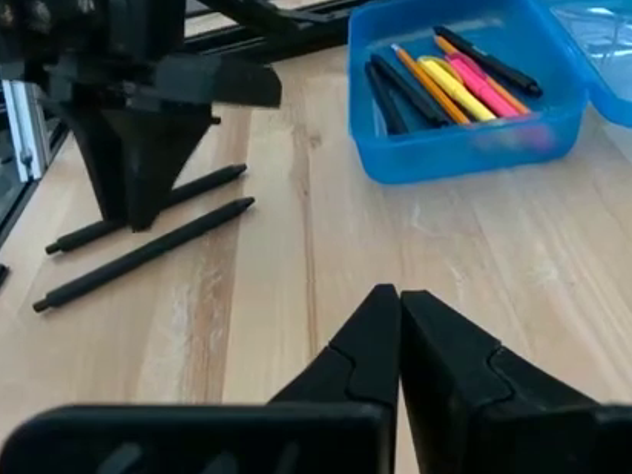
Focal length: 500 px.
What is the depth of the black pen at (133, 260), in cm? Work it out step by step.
Real size ≈ 14.5 cm
Opposite edges: (34, 310), (253, 200)
Apparent size = √((253 − 34)² + (310 − 200)²) = 245 px
Depth = focal length × real size ÷ apparent size = 500 × 14.5 ÷ 245 = 29.6 cm
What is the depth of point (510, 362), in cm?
6.9
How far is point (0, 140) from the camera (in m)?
0.498
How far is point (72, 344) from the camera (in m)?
0.274
